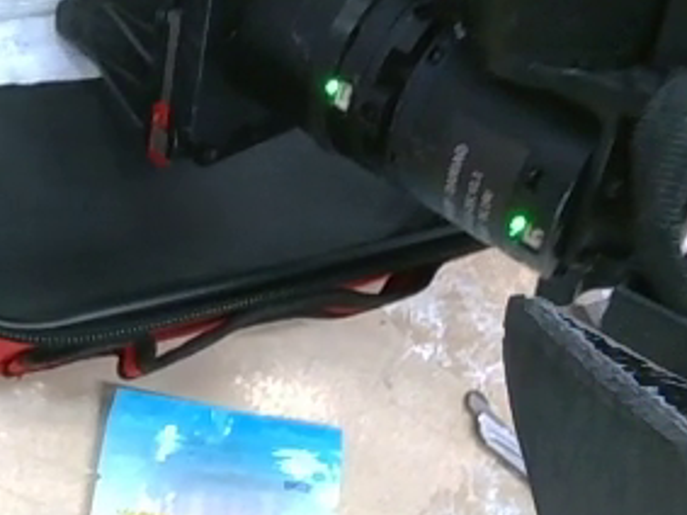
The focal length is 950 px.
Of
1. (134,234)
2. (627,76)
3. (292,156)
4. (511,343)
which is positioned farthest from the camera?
(292,156)

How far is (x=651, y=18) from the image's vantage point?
0.18m

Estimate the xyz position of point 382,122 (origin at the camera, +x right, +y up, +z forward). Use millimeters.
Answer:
(9, 33, 232)

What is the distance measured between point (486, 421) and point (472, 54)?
23.2 centimetres

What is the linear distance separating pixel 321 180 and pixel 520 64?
0.20 meters

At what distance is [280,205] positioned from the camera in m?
0.38

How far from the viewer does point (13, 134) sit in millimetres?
329

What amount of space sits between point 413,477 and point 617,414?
300mm

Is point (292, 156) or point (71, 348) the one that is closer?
point (71, 348)

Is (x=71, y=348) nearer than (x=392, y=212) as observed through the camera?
Yes

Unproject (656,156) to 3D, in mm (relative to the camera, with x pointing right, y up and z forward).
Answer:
(60, 20, 184)

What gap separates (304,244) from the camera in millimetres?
380

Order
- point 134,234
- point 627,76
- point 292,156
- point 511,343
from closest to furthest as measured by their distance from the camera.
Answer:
1. point 511,343
2. point 627,76
3. point 134,234
4. point 292,156

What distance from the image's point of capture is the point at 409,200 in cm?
41.1

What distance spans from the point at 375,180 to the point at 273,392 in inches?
3.91

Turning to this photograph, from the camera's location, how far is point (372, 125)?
0.23 metres

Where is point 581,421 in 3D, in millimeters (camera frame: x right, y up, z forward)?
(28, -19, 117)

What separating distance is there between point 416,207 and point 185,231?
0.351 feet

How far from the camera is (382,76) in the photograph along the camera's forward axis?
0.750 ft

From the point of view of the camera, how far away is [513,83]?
214mm

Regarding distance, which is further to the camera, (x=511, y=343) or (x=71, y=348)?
(x=71, y=348)

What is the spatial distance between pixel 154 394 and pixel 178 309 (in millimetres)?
81

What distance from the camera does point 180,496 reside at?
339 mm
